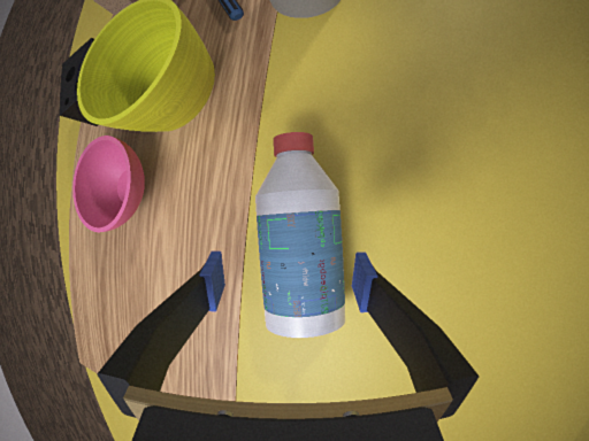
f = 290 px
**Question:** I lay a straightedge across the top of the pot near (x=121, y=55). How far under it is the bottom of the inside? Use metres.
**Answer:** 0.080

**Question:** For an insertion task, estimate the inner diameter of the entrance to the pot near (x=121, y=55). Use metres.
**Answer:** 0.115

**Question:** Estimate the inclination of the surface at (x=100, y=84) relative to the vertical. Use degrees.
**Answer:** 6

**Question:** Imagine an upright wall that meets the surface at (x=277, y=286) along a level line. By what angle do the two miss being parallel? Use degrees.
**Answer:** 68

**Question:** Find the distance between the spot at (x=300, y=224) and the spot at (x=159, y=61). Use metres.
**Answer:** 0.254

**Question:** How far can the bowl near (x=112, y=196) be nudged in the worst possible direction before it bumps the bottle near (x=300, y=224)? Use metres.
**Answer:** 0.117

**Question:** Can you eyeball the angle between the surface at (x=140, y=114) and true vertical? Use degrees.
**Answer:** 3

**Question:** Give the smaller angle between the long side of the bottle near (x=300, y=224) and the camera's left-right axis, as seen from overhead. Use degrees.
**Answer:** 86

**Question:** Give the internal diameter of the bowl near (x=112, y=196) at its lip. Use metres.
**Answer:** 0.086

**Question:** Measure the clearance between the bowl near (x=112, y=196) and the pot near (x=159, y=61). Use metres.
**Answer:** 0.011

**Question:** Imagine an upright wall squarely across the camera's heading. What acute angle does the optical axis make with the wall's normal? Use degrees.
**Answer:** 77

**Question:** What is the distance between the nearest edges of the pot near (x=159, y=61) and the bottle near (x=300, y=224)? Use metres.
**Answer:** 0.086

